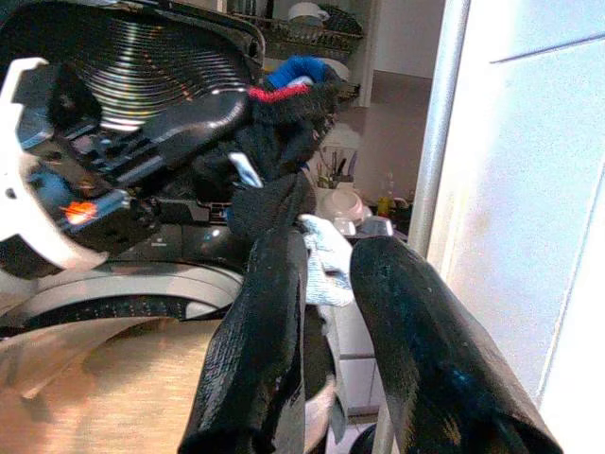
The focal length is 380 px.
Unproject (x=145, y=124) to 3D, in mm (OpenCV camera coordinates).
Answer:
(-76, -47, 186)

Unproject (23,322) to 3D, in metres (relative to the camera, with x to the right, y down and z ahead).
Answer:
(-0.470, 0.170, 0.648)

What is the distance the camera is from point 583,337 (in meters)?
0.25

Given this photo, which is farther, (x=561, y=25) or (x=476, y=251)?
(x=476, y=251)

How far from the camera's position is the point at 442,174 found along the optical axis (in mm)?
361

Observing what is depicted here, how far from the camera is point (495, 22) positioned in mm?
329

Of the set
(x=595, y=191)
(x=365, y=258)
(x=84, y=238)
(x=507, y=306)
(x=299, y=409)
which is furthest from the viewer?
(x=507, y=306)

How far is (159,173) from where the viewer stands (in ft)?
0.61

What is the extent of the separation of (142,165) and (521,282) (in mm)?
273

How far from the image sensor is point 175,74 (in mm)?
717

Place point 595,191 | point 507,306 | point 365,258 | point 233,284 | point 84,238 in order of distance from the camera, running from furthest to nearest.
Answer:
point 233,284, point 507,306, point 595,191, point 84,238, point 365,258

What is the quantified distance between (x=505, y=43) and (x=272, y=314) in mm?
351

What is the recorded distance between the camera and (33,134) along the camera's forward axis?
149mm

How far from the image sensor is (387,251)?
0.09m

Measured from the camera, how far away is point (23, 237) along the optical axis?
16.1 centimetres

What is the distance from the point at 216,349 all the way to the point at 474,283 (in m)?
0.32

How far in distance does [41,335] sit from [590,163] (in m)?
0.47

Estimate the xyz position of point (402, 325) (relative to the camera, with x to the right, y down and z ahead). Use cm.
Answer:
(1.8, 1.9, 6.9)

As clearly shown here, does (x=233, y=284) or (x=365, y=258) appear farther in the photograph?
(x=233, y=284)

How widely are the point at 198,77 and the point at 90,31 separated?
19.3 cm

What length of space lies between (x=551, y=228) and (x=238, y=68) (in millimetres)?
656

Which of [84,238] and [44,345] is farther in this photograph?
[44,345]

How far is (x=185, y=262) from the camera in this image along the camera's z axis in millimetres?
746
